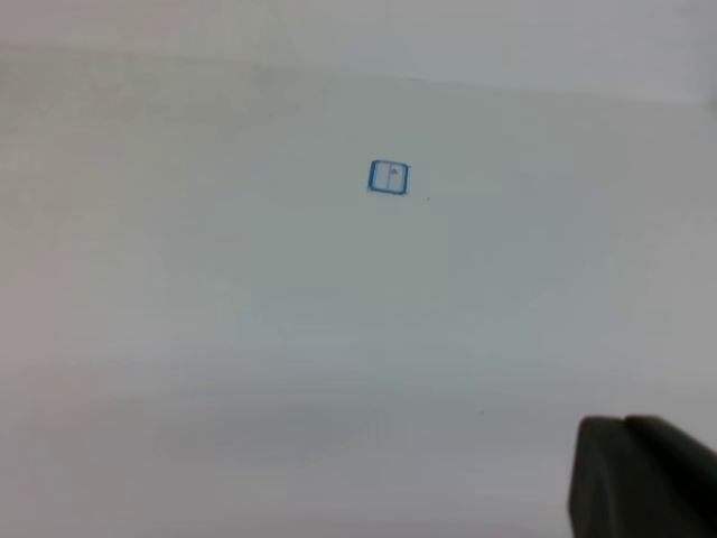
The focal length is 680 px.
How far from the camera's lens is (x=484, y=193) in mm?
476

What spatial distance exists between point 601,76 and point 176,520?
49.8 centimetres

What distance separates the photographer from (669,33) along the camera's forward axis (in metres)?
0.560

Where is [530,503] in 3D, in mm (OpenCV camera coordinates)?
(83, 97, 309)

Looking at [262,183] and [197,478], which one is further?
[262,183]

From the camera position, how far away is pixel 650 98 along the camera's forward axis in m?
0.591

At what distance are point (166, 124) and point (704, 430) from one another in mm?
383

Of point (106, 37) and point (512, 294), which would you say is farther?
point (106, 37)

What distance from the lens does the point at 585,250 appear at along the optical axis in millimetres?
449

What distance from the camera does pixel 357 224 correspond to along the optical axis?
0.432 metres

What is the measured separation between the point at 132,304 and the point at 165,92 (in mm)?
216

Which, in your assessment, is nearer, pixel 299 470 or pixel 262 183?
pixel 299 470

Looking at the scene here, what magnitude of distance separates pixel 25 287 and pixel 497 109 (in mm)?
385

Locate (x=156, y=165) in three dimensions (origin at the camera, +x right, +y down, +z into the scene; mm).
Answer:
(-123, -80, 442)

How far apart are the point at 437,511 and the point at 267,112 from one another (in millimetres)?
326

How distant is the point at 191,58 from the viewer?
549 mm

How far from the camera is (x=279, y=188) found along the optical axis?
44.5cm

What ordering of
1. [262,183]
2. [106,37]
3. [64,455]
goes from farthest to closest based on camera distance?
[106,37] > [262,183] > [64,455]

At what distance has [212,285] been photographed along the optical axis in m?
0.374

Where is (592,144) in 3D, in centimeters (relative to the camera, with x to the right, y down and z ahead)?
(19.4, -11.4, 54.1)

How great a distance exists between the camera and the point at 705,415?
14.37 inches

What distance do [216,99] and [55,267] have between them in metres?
0.205

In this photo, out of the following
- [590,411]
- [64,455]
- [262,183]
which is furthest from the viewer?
[262,183]
